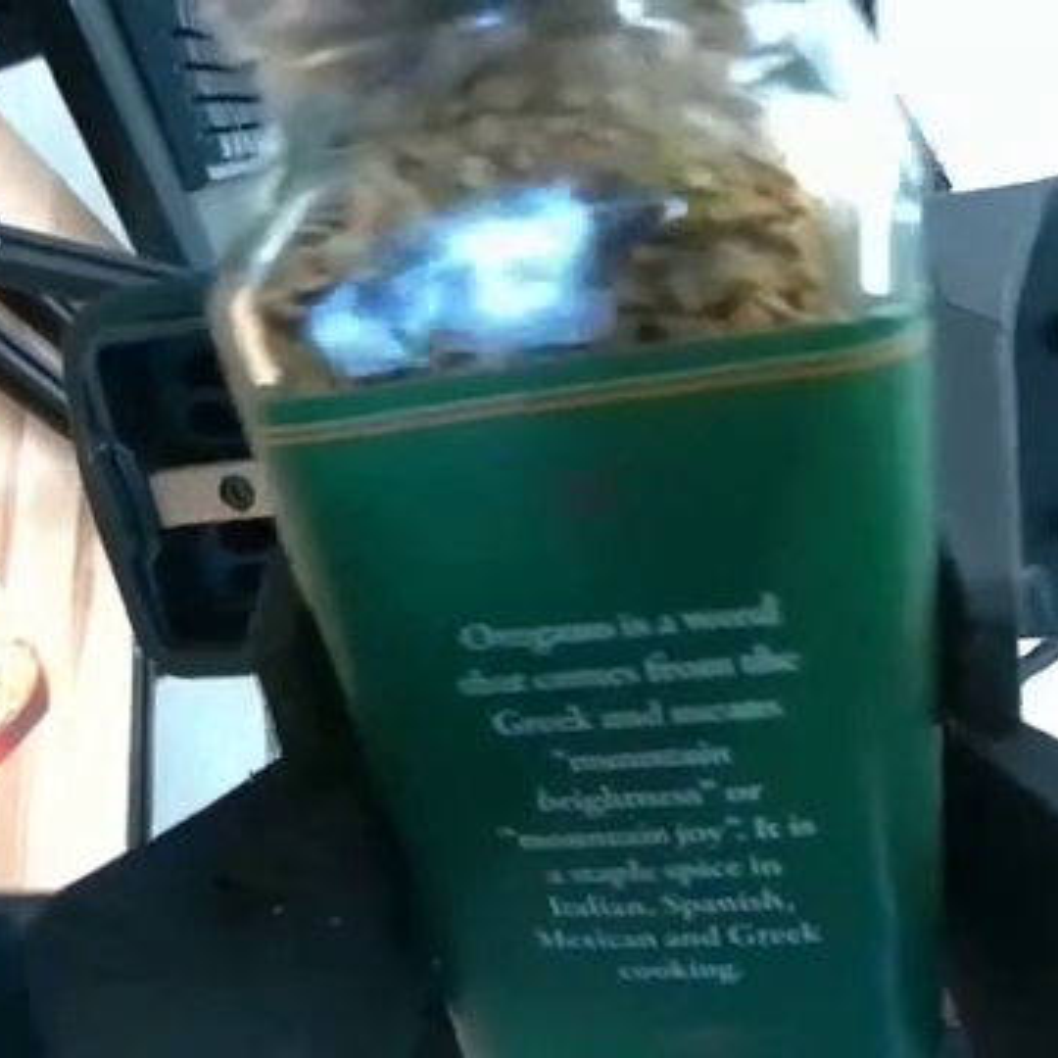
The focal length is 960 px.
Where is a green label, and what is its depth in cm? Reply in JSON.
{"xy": [612, 539], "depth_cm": 6.1}
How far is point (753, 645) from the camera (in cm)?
6.4
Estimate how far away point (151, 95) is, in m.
0.58
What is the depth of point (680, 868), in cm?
7.2
